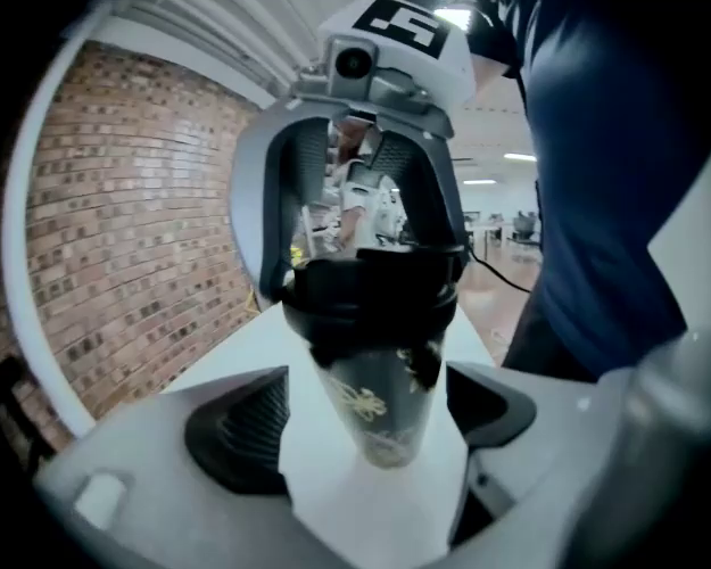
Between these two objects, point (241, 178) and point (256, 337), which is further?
point (256, 337)

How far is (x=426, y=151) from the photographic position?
0.09 meters

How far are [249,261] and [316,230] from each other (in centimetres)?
197.3

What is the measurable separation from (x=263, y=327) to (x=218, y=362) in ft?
0.52

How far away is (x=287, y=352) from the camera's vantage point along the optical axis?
33.7 cm

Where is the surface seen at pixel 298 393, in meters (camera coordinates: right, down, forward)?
(-0.089, 0.168, 0.233)

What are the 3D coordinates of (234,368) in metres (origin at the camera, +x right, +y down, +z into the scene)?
(-0.248, 0.172, 0.291)

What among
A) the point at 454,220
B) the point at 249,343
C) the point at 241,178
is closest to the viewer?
the point at 241,178

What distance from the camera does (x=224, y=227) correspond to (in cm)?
93.4

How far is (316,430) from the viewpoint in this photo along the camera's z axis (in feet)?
0.56

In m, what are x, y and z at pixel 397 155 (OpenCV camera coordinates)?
(0.029, -0.091, 0.101)

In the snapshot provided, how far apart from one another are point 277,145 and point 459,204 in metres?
0.12

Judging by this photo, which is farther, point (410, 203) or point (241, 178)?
point (410, 203)

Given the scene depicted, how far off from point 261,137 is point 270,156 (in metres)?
0.02

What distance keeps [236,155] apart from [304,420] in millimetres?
279

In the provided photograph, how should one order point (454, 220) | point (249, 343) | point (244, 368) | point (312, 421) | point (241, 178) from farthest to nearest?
1. point (249, 343)
2. point (244, 368)
3. point (312, 421)
4. point (454, 220)
5. point (241, 178)

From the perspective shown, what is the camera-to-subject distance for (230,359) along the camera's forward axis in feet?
1.04

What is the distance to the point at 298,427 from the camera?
177mm

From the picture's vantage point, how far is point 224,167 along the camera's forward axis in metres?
0.87

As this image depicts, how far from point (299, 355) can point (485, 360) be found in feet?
1.10

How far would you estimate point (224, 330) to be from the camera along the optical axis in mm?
913

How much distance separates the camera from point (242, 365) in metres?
0.30

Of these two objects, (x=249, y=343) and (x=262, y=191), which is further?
(x=249, y=343)
